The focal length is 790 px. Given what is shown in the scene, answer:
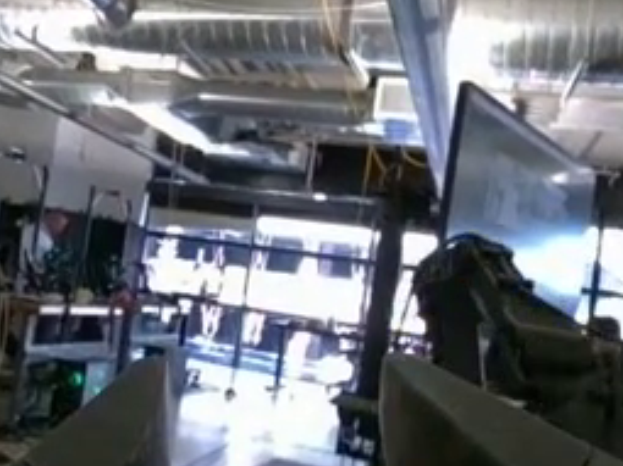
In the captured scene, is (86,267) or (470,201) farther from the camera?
(86,267)

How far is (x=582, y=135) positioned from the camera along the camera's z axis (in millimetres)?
5397

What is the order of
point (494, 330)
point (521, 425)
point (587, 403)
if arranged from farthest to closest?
point (494, 330), point (587, 403), point (521, 425)

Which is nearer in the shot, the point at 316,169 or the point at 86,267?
the point at 86,267

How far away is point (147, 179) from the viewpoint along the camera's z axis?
17.723 ft

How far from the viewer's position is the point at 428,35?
150.41 inches

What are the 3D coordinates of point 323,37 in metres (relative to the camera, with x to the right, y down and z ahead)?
(0.051, -1.059, 4.355)

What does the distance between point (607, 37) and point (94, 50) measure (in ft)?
9.088

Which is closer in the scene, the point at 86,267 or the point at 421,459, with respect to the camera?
the point at 421,459

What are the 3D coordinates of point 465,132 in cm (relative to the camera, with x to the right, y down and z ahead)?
(26.0, -17.4, 142.7)

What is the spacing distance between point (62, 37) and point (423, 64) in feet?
7.013

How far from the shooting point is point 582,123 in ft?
17.086

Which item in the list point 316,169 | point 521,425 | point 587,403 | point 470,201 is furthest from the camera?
point 316,169

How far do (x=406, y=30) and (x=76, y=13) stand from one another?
6.477 feet

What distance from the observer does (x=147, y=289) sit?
5.228m

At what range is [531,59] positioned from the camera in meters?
4.132

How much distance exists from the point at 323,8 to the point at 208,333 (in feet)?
7.255

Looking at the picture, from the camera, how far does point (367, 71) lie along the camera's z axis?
468.7 cm

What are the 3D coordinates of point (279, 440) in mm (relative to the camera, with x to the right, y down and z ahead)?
(-214, 1320, 5038)

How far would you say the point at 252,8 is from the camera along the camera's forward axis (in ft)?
14.175

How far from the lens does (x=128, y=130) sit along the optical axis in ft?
17.983

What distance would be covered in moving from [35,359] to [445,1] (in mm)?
3138

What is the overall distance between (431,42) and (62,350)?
2.866m
